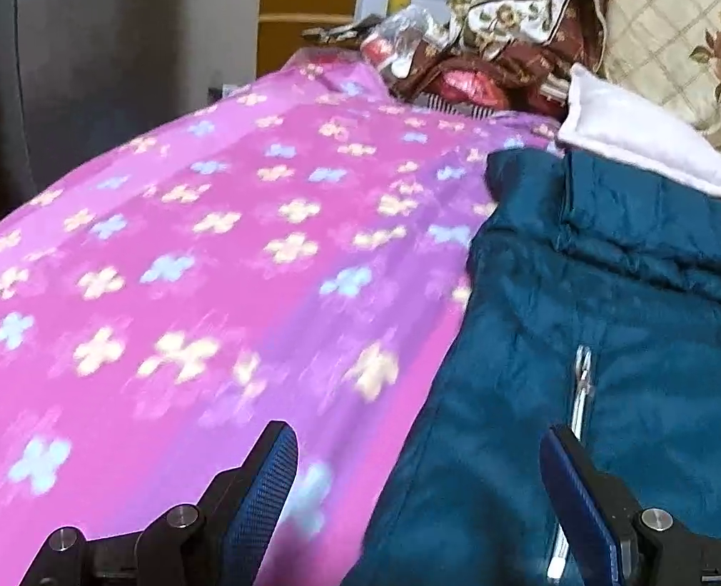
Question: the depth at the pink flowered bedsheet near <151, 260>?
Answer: 33.3 cm or so.

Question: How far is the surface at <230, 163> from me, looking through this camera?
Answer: About 49.6 cm.

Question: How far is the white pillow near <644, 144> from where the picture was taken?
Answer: About 62.2 cm.

